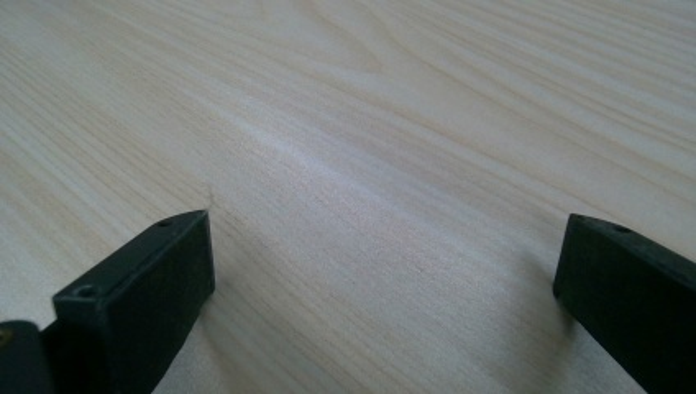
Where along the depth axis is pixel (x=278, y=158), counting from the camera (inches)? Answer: 4.6 inches
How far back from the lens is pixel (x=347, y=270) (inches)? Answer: 3.9 inches
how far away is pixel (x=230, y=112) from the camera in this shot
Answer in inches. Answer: 4.9 inches
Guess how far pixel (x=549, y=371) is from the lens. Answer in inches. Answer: 3.4 inches
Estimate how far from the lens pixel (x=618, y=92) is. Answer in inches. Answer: 5.0 inches
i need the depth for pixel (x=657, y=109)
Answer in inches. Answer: 4.9 inches
